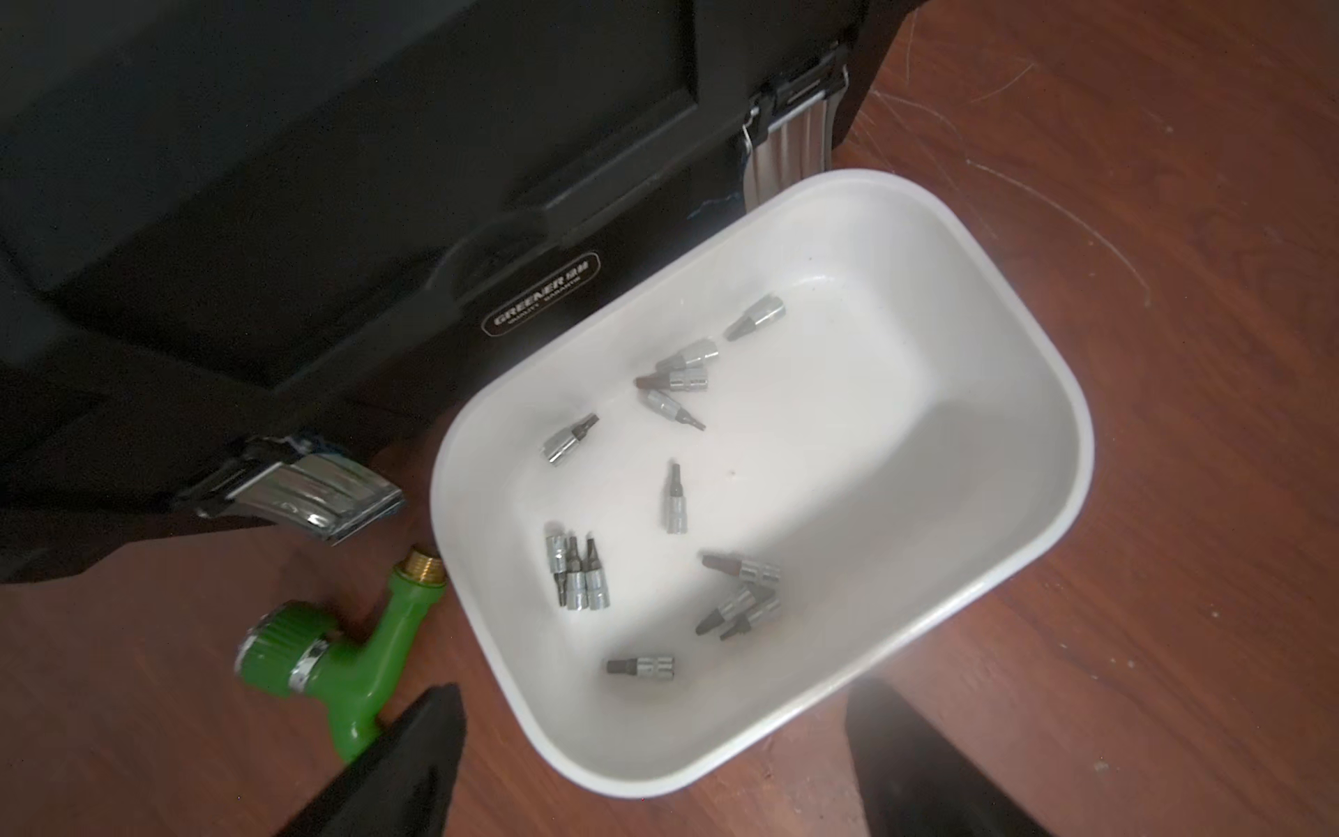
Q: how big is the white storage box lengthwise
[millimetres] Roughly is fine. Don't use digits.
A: Two hundred fifty-four millimetres.
